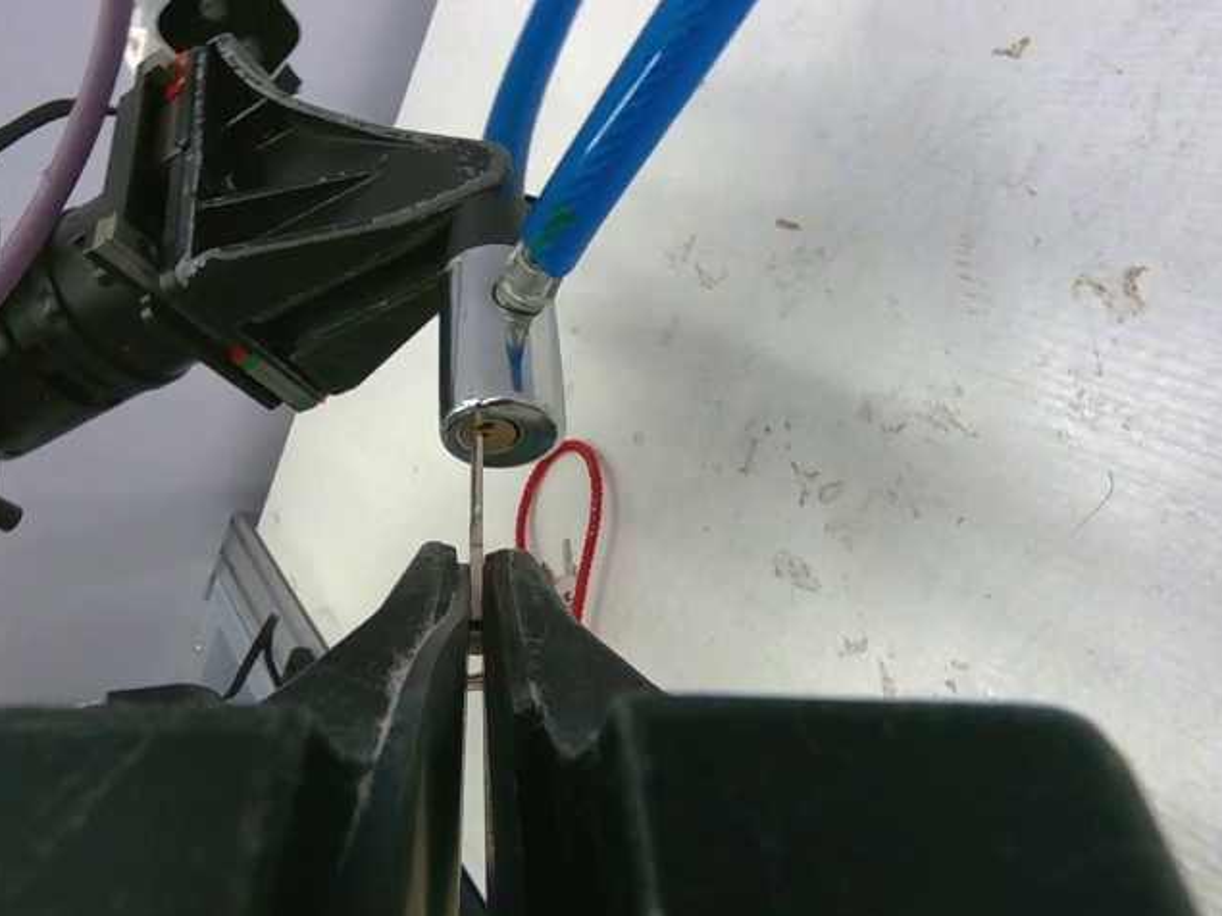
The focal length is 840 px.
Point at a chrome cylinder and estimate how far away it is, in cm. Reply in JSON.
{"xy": [501, 345], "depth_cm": 16.2}
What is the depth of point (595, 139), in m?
0.14
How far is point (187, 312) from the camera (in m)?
0.21
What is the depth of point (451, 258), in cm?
17.9
